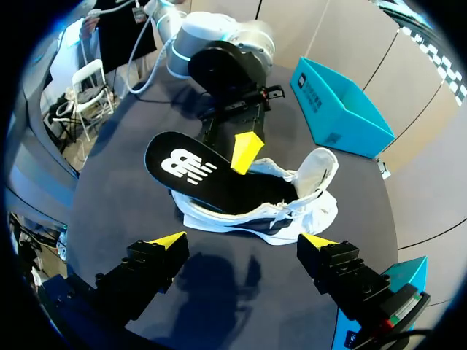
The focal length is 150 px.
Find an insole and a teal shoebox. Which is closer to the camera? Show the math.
Insole: at (182, 163), depth ≈ 12.8 cm
Teal shoebox: at (344, 120), depth ≈ 29.9 cm
Comparison: 12.8 < 29.9
Closer: insole
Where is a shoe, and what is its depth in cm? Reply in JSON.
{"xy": [278, 222], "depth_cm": 21.2}
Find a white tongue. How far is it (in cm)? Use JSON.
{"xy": [315, 174], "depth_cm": 16.9}
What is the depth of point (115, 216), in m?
0.217
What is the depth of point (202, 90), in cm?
42.5
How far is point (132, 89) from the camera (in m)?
0.397
